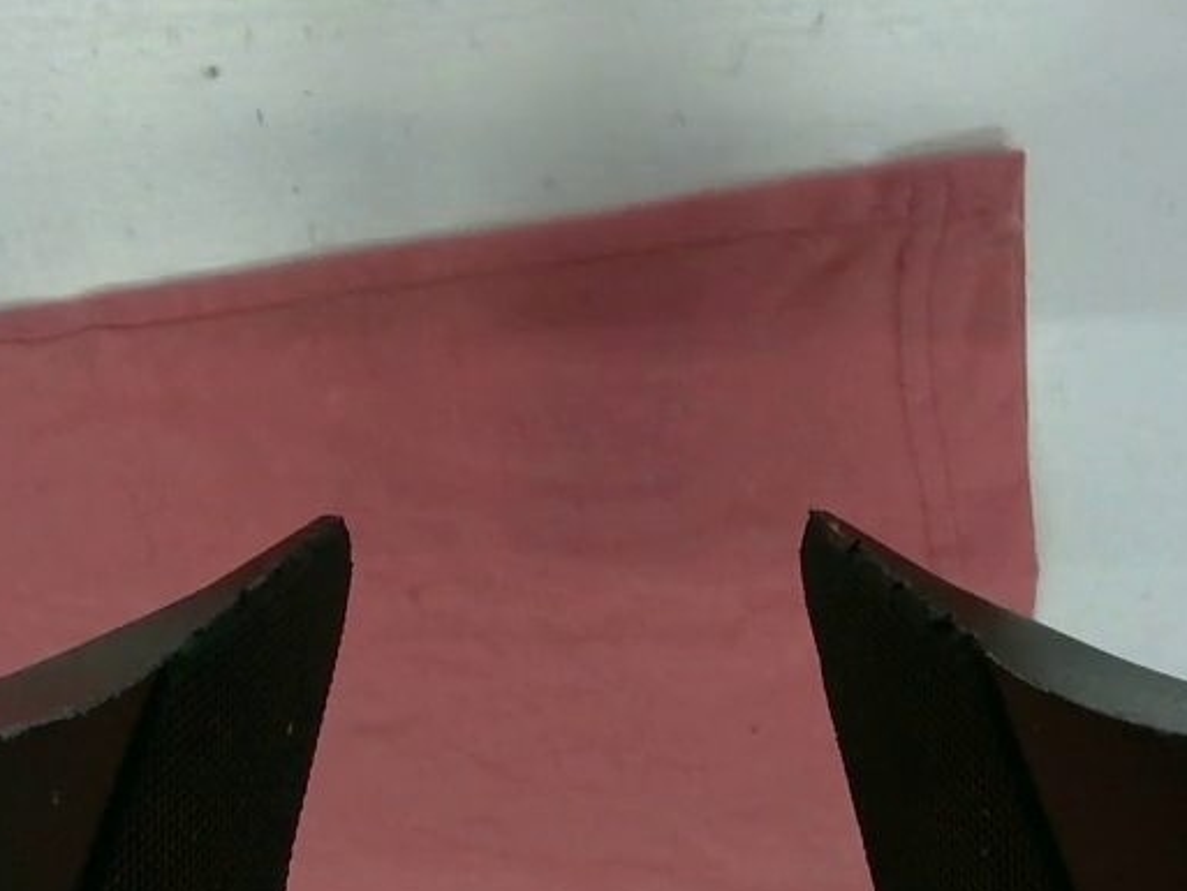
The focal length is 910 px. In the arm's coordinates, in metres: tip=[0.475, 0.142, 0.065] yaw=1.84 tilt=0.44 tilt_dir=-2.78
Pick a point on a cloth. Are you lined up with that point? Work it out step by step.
Cloth: at (574, 431)
Going straight down, the gripper lands at: (589, 389)
Gap right in the picture ≈ -0.003 m
Gap up in the picture ≈ -0.010 m
Picture right, in the arm's axes = (cos(yaw), sin(yaw)) = (cos(1.84), sin(1.84)) = (-0.266, 0.964)
Picture up, in the arm's axes = (-sin(yaw), cos(yaw)) = (-0.964, -0.266)
Move = gap right × picture right + gap up × picture up = -0.003 × (-0.266, 0.964) + (-0.010) × (-0.964, -0.266) = (0.010, 0.000) m
Target = tip + move = (0.475, 0.142) + (0.010, 0.000) = (0.485, 0.142) m
Distance to move = √(0.010² + 0.000²) = 0.010 m
Lined up (within 0.02 m)? 0.010 < 0.02, so yes
